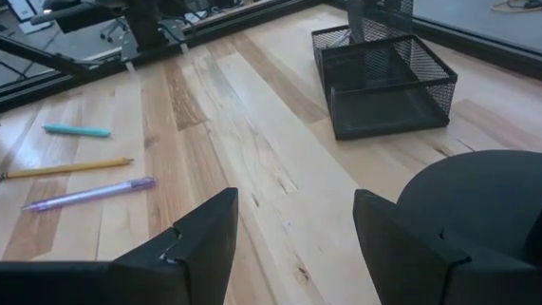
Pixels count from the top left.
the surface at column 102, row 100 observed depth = 49.5 centimeters
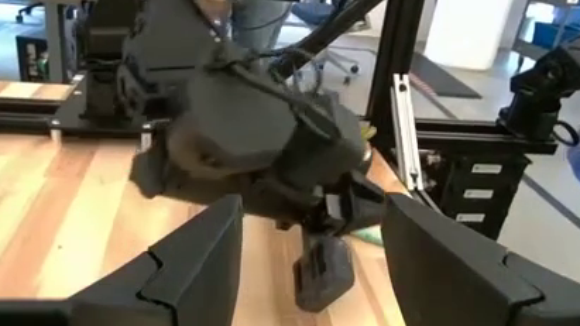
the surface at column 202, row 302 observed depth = 7.1 centimeters
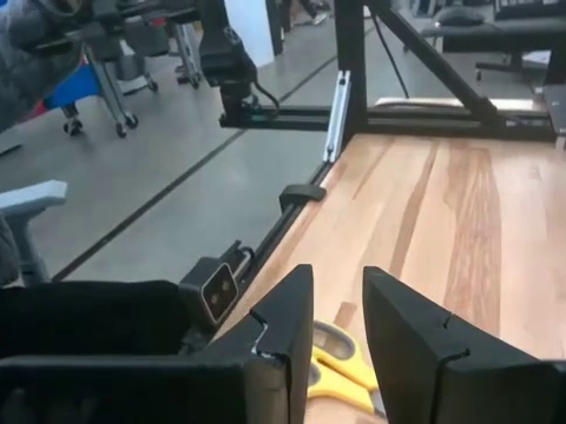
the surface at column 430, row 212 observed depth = 44.8 centimeters
